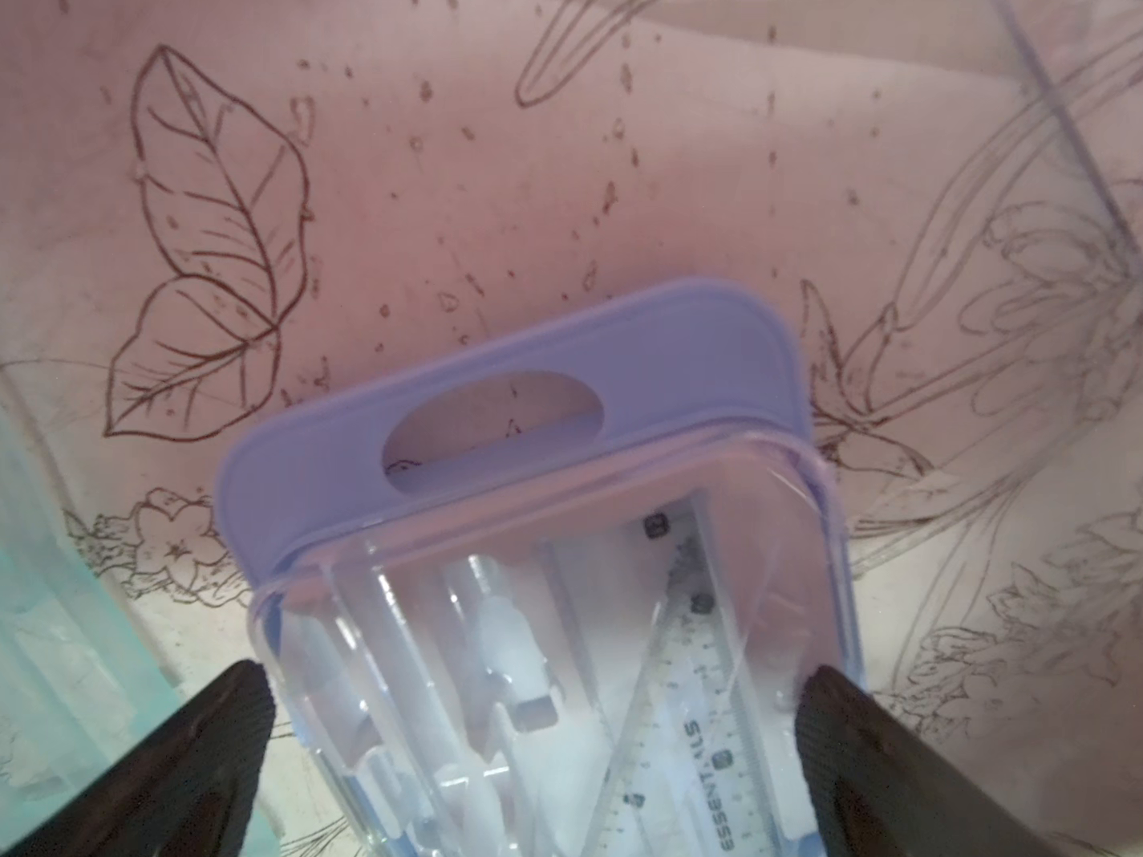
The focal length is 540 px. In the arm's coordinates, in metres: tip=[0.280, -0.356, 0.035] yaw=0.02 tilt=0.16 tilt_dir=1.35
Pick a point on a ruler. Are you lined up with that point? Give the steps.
Ruler: pixel (682, 812)
Going straight down, the gripper lands at: (533, 604)
Offset right in the image ≈ 0.030 m
Offset up in the image ≈ -0.036 m
Image right, in the arm's axes = (cos(yaw), sin(yaw)) = (cos(0.02), sin(0.02)) = (1.000, 0.020)
Image up, in the arm's axes = (-sin(yaw), cos(yaw)) = (-0.020, 1.000)
Move = offset right × image right + offset up × image up = 0.030 × (1.000, 0.020) + (-0.036) × (-0.020, 1.000) = (0.031, -0.035) m
New position = tip + move = (0.280, -0.356) + (0.031, -0.035) = (0.311, -0.391) m
Distance to move = √(0.031² + (-0.035)²) = 0.047 m
Lined up (within 0.02 m)? 0.047 ≥ 0.02, so no
